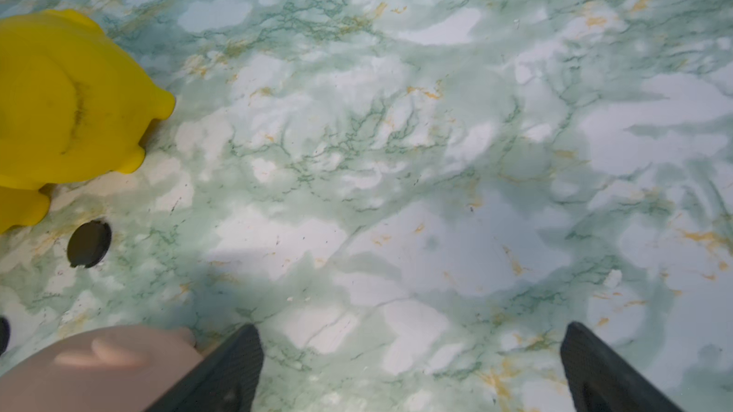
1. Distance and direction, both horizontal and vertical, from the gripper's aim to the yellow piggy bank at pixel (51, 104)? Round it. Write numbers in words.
left by twenty-three centimetres, then up by three centimetres
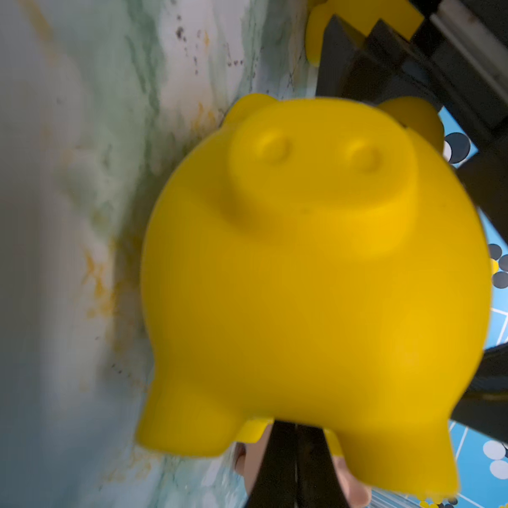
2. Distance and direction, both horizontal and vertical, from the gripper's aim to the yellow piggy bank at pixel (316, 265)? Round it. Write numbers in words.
right by one centimetre, then up by six centimetres
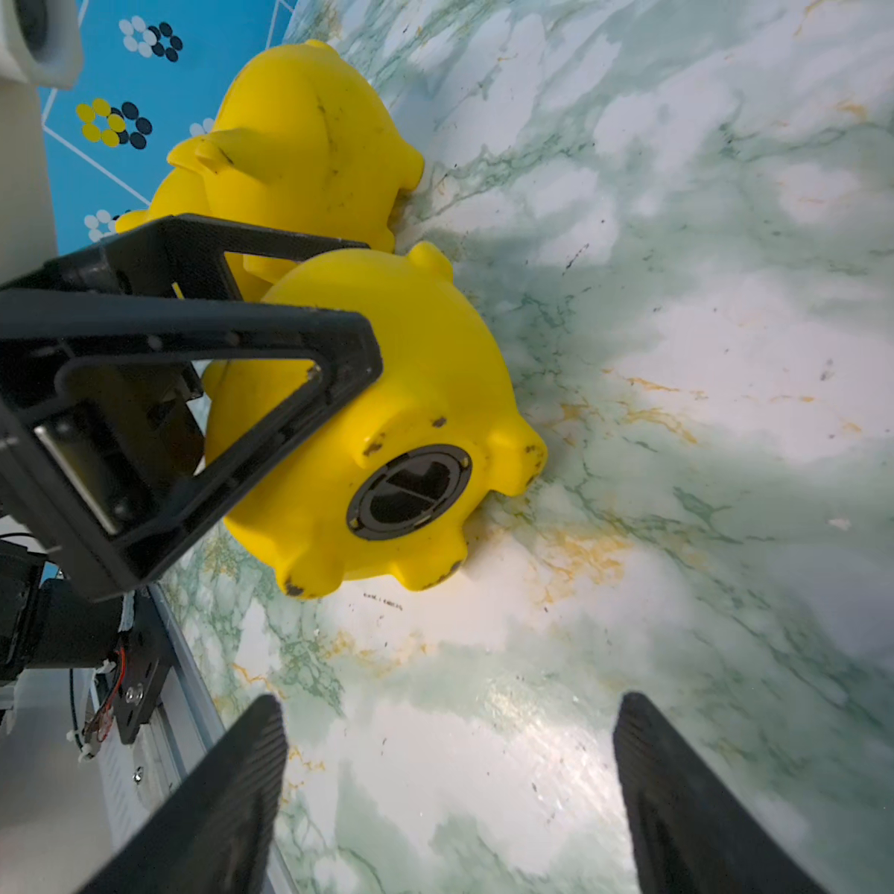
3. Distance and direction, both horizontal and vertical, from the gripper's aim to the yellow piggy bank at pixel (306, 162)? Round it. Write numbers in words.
left by seven centimetres, then up by nine centimetres
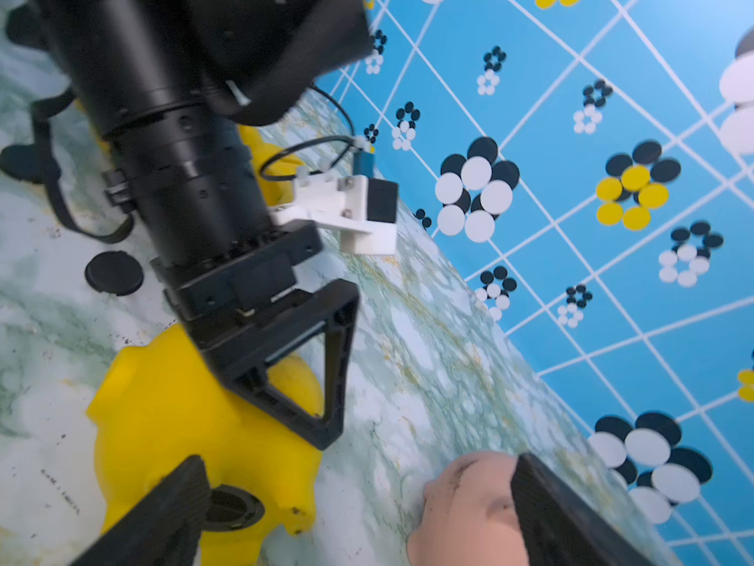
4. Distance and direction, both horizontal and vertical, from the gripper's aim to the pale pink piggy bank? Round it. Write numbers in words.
right by seven centimetres, then down by fifteen centimetres
